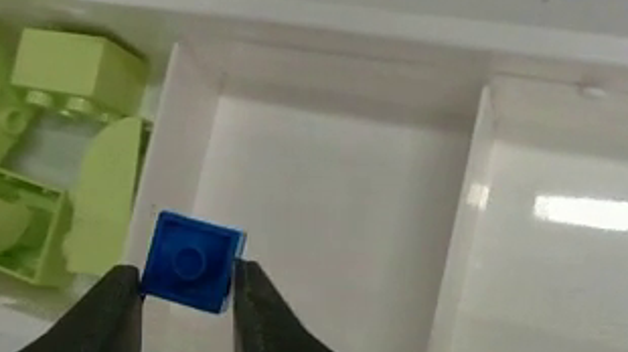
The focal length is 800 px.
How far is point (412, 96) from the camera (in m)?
0.225
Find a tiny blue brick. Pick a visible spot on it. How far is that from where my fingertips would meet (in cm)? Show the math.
Where the fingertips would meet: pixel (186, 281), depth ≈ 14.9 cm
Tiny blue brick: pixel (191, 253), depth ≈ 14.9 cm
Forward = object depth - fingertip depth = 14.9 - 14.9 = 0.0 cm
Right of the fingertips ≈ 0.1 cm
Down from the fingertips ≈ -0.5 cm
Straight-line distance = √(forward² + right² + down²) = √(0.0² + 0.1² + (-0.5)²) = 0.5 cm
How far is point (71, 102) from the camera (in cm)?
25.2
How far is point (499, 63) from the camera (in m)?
0.184
